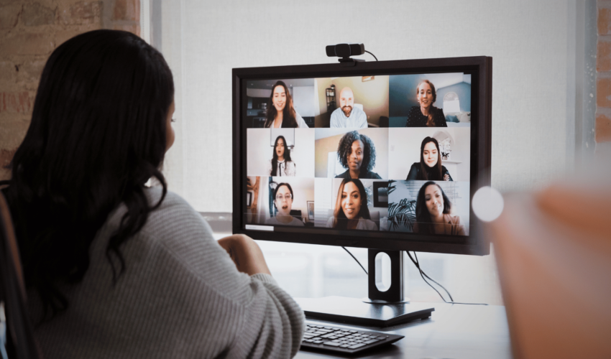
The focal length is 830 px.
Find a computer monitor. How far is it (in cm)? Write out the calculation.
Position in the image: (364, 155)
Edges: (234, 155), (489, 157)
Size in the image = √((489 - 234)² + (157 - 155)²) = 255 px
True size ≈ 57.2 cm
Depth = focal length × true size / size in the image = 830 × 57.2 / 255 = 186.2 cm
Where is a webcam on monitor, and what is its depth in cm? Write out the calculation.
Position in the image: (346, 52)
Edges: (326, 52), (364, 53)
Size in the image = √((364 - 326)² + (53 - 52)²) = 38 px
True size ≈ 8.4 cm
Depth = focal length × true size / size in the image = 830 × 8.4 / 38 = 183.5 cm
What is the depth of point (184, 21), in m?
2.41
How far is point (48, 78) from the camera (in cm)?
137.3
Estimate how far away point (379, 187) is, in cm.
185.0
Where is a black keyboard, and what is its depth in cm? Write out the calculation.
Position in the image: (343, 339)
Edges: (303, 337), (403, 337)
Size in the image = 403 - 303 = 100 px
True size ≈ 19.9 cm
Depth = focal length × true size / size in the image = 830 × 19.9 / 100 = 165.2 cm
